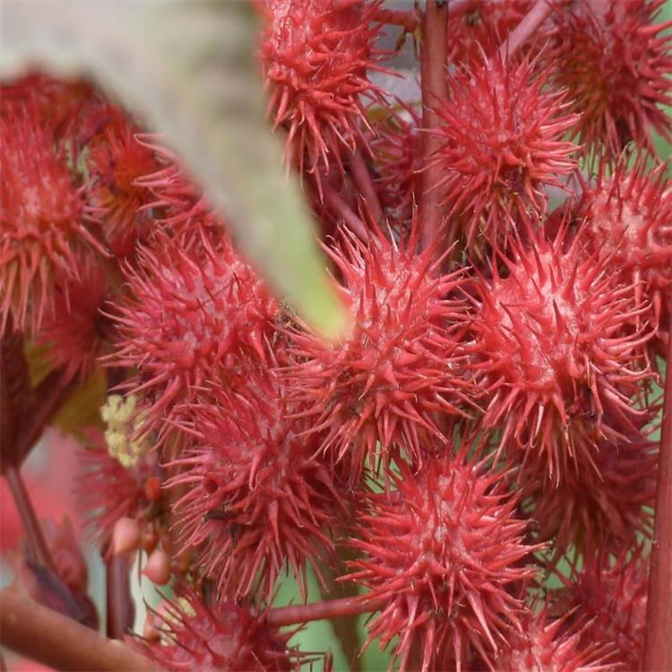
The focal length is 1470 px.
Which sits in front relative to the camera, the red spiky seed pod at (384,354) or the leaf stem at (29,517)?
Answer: the red spiky seed pod
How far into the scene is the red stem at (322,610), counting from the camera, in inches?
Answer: 8.0 inches
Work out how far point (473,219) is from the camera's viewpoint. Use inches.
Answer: 7.7 inches
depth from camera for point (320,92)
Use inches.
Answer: 7.4 inches
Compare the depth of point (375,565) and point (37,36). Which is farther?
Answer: point (375,565)
